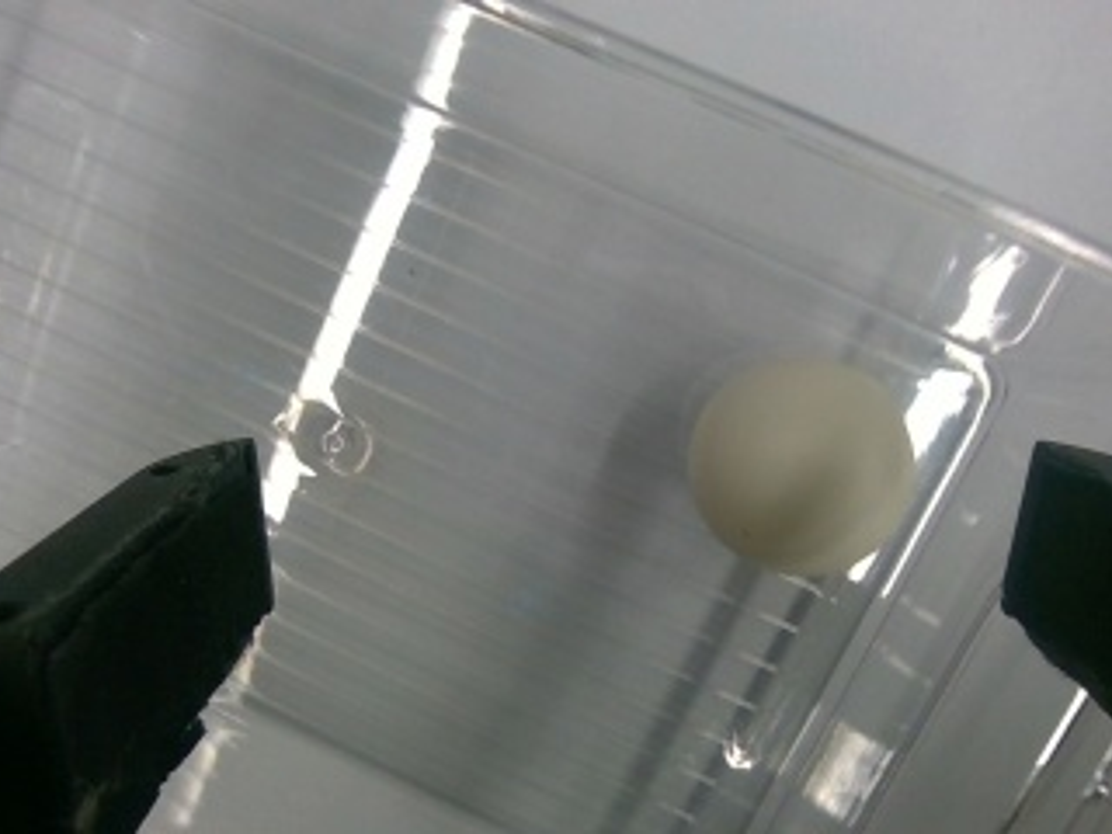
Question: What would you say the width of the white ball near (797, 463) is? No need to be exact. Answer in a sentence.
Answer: The true width of the white ball near (797, 463) is 2 in.

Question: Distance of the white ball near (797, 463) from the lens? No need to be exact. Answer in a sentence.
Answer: From the lens, the white ball near (797, 463) is about 6 in away.

